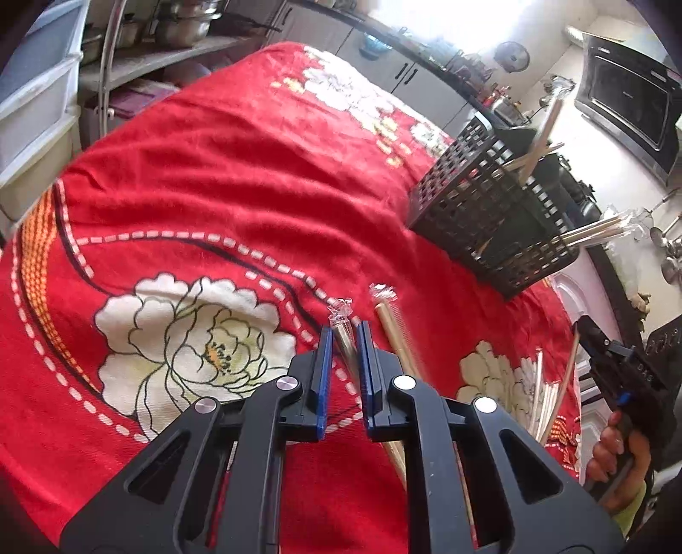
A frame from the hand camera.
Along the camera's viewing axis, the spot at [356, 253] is 7.1 in out.
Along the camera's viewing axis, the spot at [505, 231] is 8.5 in out.
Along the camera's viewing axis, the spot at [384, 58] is 43.6 in out.
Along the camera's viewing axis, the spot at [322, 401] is 2.9 in out.
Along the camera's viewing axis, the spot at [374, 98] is 15.0 in out.
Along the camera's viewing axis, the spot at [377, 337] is 6.1 in out.
